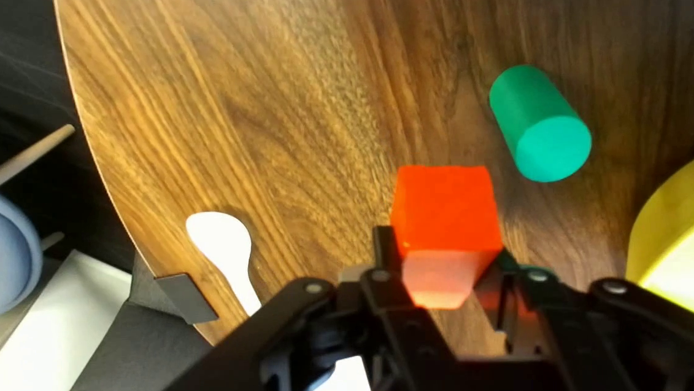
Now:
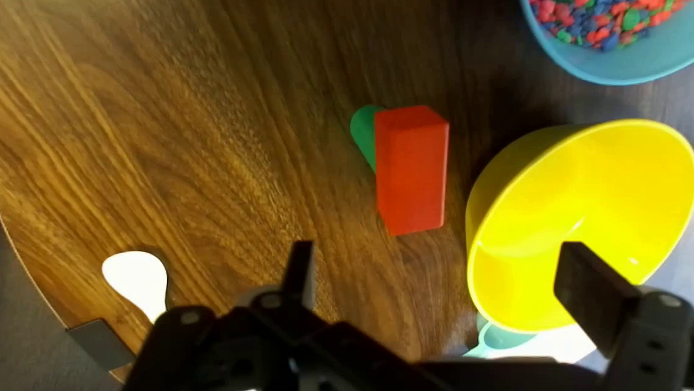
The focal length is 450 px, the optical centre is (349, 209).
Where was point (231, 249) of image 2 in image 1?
[323, 225]
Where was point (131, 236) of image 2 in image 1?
[217, 196]
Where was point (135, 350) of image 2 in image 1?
[218, 310]
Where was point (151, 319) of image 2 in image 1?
[231, 284]
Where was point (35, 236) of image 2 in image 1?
[126, 181]
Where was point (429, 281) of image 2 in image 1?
hidden
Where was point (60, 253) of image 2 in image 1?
[149, 202]
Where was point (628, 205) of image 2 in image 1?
out of view
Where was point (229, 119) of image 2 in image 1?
[333, 72]
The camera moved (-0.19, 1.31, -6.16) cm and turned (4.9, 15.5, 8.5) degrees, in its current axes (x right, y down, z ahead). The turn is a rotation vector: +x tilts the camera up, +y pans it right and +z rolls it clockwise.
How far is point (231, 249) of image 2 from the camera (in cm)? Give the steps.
Same point in image 1: (323, 225)
Lens distortion: small
With the camera's turn undone = (323, 225) rotated by (-4.9, -15.5, -8.5) degrees = (201, 279)
Shift in x = 201 - 231 = -30 px
Pixels from centre = 201 - 349 = -148 px
Depth = (focal length · move right - pixels from centre · move ahead) / shift = (450 · (-0.19) - (-148) · (-6.16)) / (-30) = (-85.5 - 911.68) / (-30) = -997.18 / (-30) = 33.2 cm
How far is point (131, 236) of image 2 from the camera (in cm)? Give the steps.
Same point in image 1: (217, 196)
Lens distortion: small
With the camera's turn undone = (217, 196) rotated by (-4.9, -15.5, -8.5) degrees = (72, 268)
Shift in x = 72 - 131 = -59 px
Pixels from centre = 72 - 349 = -277 px
Depth = (focal length · move right - pixels from centre · move ahead) / shift = (450 · (-0.19) - (-277) · (-6.16)) / (-59) = (-85.5 - 1706.32) / (-59) = -1791.82 / (-59) = 30.4 cm
